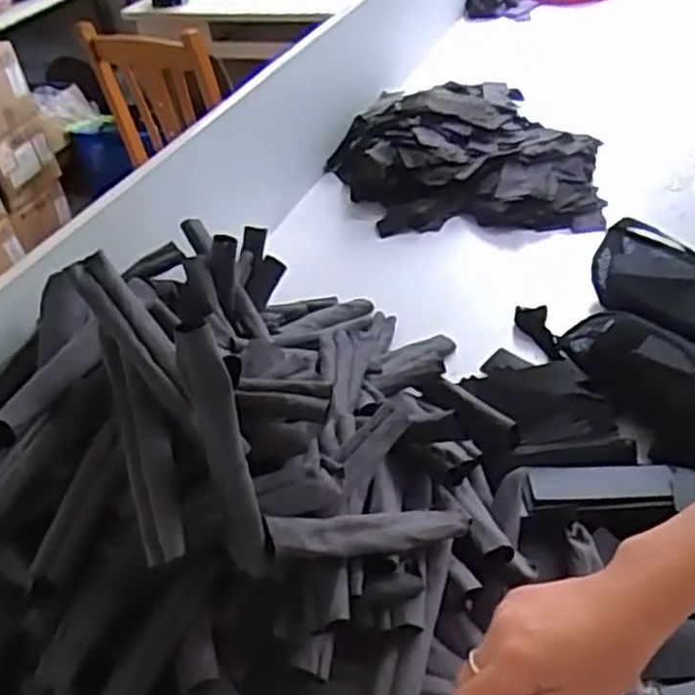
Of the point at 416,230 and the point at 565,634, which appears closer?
the point at 565,634

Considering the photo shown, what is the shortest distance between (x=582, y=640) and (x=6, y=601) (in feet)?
1.46

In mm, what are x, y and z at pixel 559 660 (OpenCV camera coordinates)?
(116, 171, 402)

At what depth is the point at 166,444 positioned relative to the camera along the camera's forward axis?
1.799 feet

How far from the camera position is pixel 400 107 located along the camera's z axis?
1.49 meters

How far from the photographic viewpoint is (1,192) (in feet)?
8.74

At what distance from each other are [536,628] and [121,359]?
0.34m

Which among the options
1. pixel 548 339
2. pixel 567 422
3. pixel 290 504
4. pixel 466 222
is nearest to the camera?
pixel 290 504

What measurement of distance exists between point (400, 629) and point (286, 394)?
0.21 metres

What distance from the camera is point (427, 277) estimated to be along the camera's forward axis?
1.26 m

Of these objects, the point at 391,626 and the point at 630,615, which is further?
the point at 391,626

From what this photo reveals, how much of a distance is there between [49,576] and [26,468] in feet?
0.27

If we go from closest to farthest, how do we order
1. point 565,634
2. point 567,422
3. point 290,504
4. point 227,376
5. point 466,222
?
point 565,634
point 227,376
point 290,504
point 567,422
point 466,222

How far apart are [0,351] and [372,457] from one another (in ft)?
1.63

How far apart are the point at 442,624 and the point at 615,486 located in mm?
252

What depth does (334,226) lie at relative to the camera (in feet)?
4.74

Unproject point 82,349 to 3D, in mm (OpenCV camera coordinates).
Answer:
(-210, 2, 594)

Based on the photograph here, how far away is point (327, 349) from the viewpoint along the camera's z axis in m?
0.86

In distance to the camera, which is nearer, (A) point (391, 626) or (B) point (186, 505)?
(B) point (186, 505)

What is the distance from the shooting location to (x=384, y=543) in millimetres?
588

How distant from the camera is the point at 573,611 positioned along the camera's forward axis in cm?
41.7

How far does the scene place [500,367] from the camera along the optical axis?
3.178 ft

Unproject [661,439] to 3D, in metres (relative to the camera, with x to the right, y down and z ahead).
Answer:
(0.339, 0.100, 0.795)
